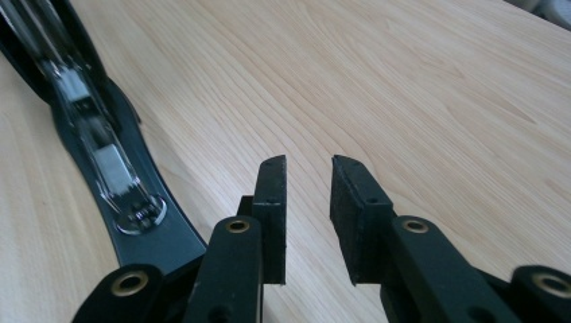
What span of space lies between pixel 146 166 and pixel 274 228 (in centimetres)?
14.3

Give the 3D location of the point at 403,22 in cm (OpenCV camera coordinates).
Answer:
(13.7, -16.1, 33.7)

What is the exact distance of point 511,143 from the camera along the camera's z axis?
23.8 cm

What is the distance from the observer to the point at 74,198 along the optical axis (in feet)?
0.624

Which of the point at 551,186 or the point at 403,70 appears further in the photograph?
the point at 403,70

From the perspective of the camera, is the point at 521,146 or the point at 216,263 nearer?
the point at 216,263

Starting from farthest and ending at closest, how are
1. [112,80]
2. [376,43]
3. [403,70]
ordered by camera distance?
[376,43]
[403,70]
[112,80]

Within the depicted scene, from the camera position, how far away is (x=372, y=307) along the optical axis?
0.162 m

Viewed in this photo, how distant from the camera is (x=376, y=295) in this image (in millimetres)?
166

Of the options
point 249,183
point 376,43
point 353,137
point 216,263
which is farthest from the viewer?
point 376,43

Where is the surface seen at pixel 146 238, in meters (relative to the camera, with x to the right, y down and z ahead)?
(-0.077, 0.043, 0.162)

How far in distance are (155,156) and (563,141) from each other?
0.327 meters

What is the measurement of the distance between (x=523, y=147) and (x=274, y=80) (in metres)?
0.216

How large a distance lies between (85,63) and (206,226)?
0.466 feet

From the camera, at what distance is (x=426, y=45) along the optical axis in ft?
1.027

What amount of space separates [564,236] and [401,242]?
209 millimetres

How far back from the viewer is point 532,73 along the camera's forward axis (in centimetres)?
29.4

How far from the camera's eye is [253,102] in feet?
0.818

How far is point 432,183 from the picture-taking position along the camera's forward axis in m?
0.211

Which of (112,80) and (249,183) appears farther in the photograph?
(112,80)

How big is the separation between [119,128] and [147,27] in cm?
16.2

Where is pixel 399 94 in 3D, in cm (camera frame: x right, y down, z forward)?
(10.3, -6.0, 26.4)

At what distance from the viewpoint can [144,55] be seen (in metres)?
0.278
